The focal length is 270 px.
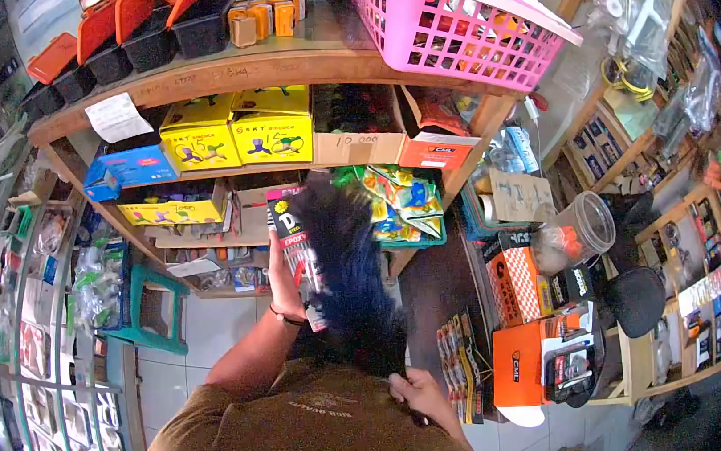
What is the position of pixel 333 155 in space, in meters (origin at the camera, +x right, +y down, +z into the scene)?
(-0.056, -0.144, 0.550)

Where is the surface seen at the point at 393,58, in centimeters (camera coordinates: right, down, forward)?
(4.4, -20.5, 29.2)

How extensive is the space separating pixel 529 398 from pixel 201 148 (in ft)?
2.90

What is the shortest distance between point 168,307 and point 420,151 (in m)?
1.25

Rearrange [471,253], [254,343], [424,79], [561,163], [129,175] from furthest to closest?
[561,163] > [471,253] > [129,175] > [424,79] > [254,343]

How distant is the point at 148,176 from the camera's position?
468 mm

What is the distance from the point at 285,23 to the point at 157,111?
0.29 meters

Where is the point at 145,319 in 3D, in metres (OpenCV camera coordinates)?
(-0.959, 0.435, 0.895)

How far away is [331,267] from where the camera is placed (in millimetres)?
347

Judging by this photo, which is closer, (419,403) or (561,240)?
(419,403)

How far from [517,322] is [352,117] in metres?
0.63

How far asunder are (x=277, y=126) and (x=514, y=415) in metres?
0.82

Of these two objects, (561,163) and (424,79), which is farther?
(561,163)

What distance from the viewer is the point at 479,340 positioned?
655 millimetres

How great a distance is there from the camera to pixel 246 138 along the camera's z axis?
1.550 ft

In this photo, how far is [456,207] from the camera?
770mm

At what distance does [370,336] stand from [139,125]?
1.649ft

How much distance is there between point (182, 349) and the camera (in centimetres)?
108.0

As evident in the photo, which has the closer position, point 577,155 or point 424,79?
point 424,79

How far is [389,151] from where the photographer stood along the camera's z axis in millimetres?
559

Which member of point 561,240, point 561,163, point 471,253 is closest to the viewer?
point 561,240

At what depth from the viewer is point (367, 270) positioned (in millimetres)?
355

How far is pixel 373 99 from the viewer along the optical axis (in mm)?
646
